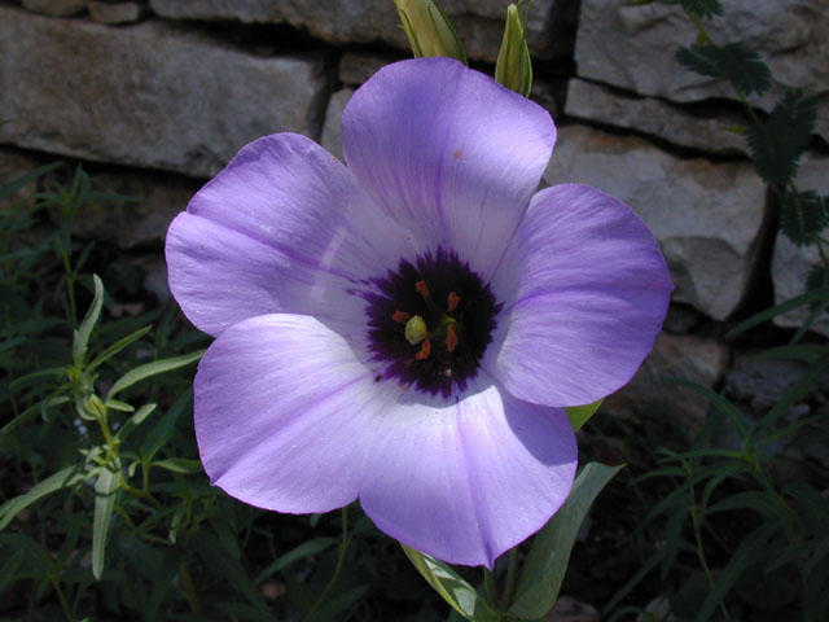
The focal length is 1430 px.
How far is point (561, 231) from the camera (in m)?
0.213
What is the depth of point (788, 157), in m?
0.316
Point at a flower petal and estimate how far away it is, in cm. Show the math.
Position in the image: (277, 237)
Endpoints: (169, 268), (378, 211)
Apparent span = √((378 − 169)² + (268 − 211)²) = 217 px
Real span ≈ 3.5 cm
Distance from the camera = focal length × real span / apparent span = 1430 × 3.5 / 217 = 23.1 cm
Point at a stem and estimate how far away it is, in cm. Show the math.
Position in the image: (511, 579)
Endpoints: (504, 610), (514, 548)
Apparent span = √((514 − 504)² + (610 − 548)²) = 63 px
Real span ≈ 1.1 cm
Distance from the camera = focal length × real span / apparent span = 1430 × 1.1 / 63 = 25.0 cm
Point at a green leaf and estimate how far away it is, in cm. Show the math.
Position in the image: (557, 546)
Endpoints: (520, 617), (599, 464)
Apparent span = √((599 − 520)² + (617 − 464)²) = 172 px
Real span ≈ 3.0 cm
Distance from the camera = focal length × real span / apparent span = 1430 × 3.0 / 172 = 24.9 cm
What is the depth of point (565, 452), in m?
0.210
